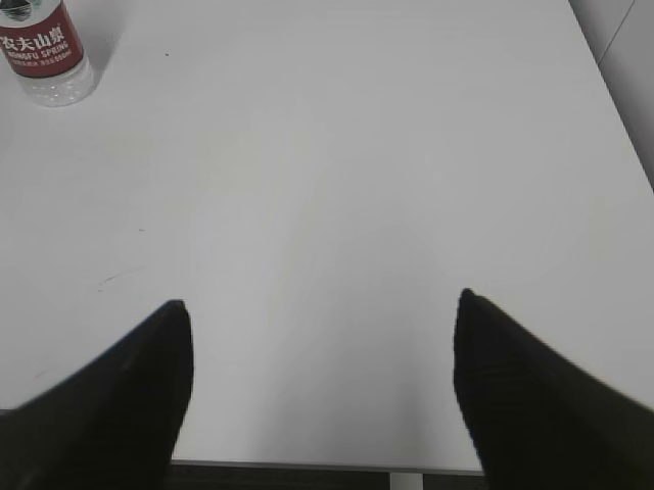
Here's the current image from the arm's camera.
find the forward offset of the bottle at [43, 56] from the fingertips along the gripper's axis
32.6 cm

Where is the bottle at [43, 56] left-right relative to the gripper fingers, and how far?
21.5 cm left

From the camera's perspective on the wrist, up or down to point at the bottle at [43, 56]?
Up

